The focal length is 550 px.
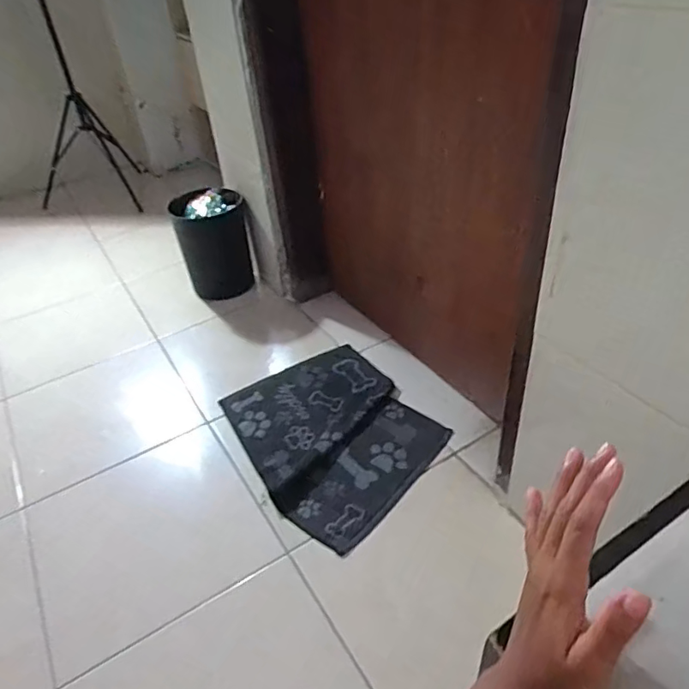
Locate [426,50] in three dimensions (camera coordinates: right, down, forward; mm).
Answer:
(142, -513, 954)

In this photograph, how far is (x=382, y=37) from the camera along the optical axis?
1166 mm

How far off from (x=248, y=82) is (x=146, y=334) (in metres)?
0.993

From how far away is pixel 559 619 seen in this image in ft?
1.042

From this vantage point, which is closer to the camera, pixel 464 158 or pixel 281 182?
pixel 464 158

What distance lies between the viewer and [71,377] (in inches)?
60.48

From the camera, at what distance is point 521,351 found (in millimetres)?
847

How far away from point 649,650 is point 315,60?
134.0 cm

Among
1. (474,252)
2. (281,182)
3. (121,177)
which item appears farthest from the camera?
(121,177)

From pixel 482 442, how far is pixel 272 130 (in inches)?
36.90

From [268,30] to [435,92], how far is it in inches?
21.97

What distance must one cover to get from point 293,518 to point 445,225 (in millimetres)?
666

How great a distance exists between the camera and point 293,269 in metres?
1.705

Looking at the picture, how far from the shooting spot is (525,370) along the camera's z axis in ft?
2.792

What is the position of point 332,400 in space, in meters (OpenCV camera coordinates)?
(-0.030, 0.136, 1.325)

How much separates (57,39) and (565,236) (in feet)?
8.268

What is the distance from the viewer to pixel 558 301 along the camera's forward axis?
0.730 meters

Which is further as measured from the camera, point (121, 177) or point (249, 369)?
point (121, 177)

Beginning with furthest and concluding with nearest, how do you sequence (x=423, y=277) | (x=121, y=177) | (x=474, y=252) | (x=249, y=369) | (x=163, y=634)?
1. (x=121, y=177)
2. (x=249, y=369)
3. (x=423, y=277)
4. (x=474, y=252)
5. (x=163, y=634)

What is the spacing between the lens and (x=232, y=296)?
1.849 meters

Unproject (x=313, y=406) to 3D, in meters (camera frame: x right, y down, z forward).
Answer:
(-0.075, 0.148, 1.310)

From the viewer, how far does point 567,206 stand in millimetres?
649

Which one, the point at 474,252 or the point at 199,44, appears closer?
the point at 474,252
